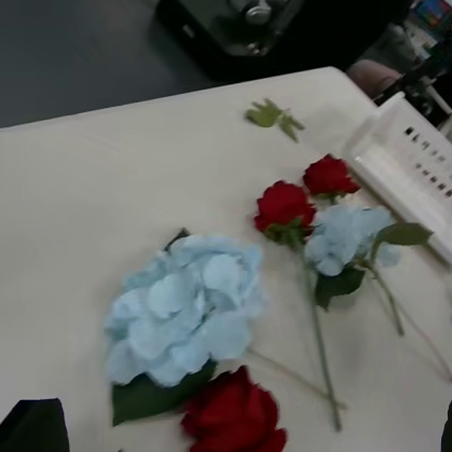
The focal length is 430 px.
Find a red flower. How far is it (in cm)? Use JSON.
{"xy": [234, 421], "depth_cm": 33.6}
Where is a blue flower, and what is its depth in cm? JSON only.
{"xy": [194, 301], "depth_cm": 36.1}
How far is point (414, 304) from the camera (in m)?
0.691
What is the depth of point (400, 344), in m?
0.605
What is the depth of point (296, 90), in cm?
96.1
